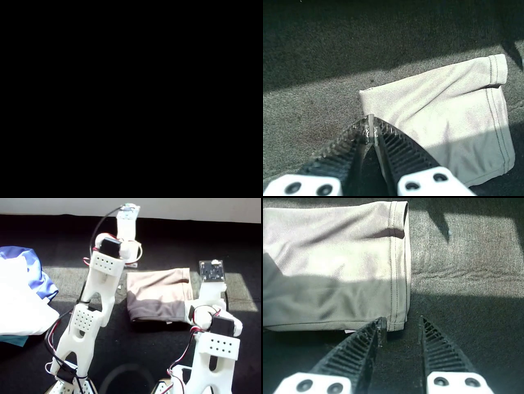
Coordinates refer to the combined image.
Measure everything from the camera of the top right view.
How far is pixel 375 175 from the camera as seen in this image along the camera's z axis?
23.7cm

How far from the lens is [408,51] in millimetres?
247

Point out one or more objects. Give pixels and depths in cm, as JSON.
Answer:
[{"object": "beige shirt", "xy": [443, 114], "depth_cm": 24.7}]

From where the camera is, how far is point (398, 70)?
0.24 m

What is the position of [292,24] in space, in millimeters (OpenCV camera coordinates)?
(-118, -86, 226)

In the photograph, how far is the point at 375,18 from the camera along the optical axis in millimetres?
243

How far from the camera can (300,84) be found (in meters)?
0.23

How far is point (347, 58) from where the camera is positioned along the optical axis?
23.5 cm

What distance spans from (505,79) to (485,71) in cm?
3.5

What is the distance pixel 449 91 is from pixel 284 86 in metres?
0.21

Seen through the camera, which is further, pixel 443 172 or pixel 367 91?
pixel 367 91

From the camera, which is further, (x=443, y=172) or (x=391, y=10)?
(x=391, y=10)

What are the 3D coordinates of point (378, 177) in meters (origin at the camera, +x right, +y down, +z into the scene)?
(-0.013, 0.105, 0.237)

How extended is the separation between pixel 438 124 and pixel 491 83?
9.7 cm

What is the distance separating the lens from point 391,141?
0.347 ft

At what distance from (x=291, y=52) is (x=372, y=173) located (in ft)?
0.59

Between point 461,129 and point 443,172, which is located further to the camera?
point 461,129

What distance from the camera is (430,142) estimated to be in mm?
241
